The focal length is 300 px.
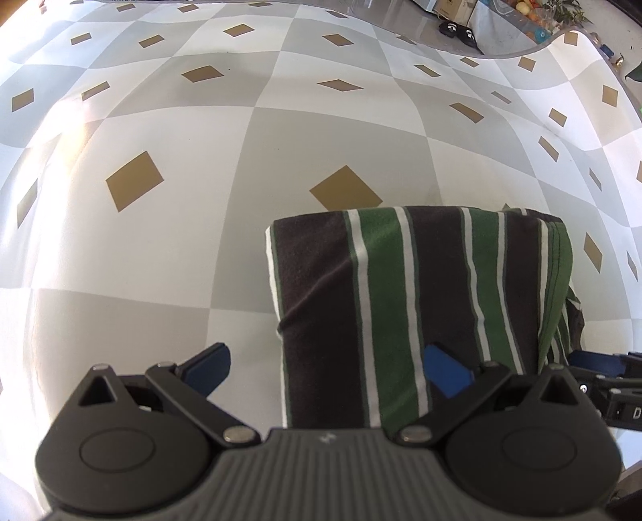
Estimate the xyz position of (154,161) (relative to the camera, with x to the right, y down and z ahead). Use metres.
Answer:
(-0.142, -0.095, 0.202)

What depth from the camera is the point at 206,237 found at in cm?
18.8

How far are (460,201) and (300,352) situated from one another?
0.661ft

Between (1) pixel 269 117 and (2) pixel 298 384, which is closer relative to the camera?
(2) pixel 298 384

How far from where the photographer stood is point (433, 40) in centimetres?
127.0

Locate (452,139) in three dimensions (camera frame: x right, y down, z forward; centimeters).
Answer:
(13.8, -15.2, 28.6)

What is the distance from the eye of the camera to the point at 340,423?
14.4 cm

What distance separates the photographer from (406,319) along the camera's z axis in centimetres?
16.2

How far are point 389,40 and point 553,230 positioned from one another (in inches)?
21.63

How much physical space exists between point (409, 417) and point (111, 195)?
26.0 centimetres

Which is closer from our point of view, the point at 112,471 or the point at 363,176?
the point at 112,471

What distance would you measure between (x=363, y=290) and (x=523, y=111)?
1.961ft

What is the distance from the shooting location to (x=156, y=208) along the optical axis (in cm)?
18.7

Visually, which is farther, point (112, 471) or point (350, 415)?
point (350, 415)

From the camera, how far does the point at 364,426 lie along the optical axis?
146mm

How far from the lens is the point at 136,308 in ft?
0.522

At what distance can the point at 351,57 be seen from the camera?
372mm

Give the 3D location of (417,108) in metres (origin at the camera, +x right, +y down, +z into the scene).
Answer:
(0.104, -0.195, 0.296)

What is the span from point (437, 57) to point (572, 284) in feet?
1.870

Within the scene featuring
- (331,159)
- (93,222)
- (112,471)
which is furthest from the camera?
(331,159)

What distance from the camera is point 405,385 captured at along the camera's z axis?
0.505ft

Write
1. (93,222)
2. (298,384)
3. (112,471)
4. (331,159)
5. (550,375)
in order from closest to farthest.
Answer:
(112,471) → (550,375) → (298,384) → (93,222) → (331,159)

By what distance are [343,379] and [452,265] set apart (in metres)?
0.095
